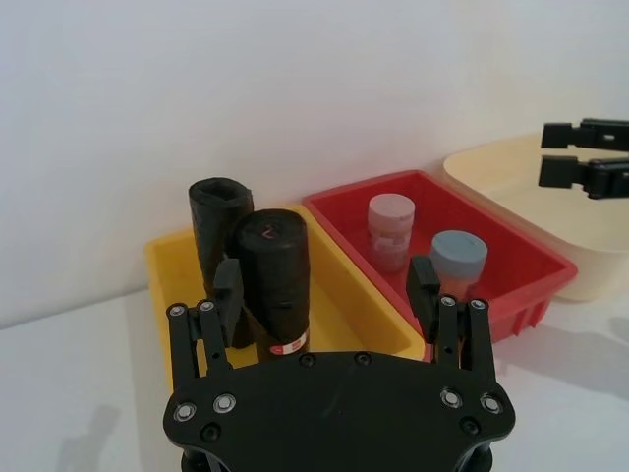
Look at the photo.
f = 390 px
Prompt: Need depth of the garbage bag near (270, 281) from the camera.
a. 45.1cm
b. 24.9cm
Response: b. 24.9cm

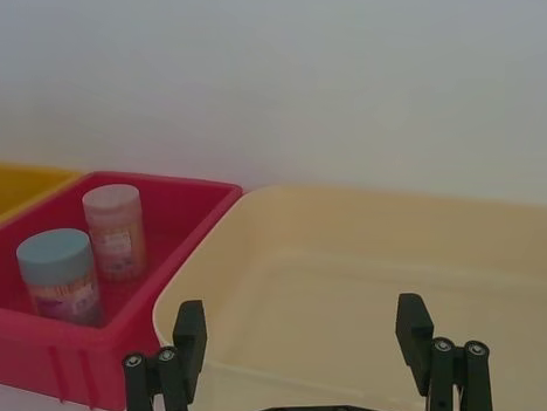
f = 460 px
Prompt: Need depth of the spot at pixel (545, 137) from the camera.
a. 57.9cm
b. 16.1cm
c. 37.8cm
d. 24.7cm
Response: c. 37.8cm

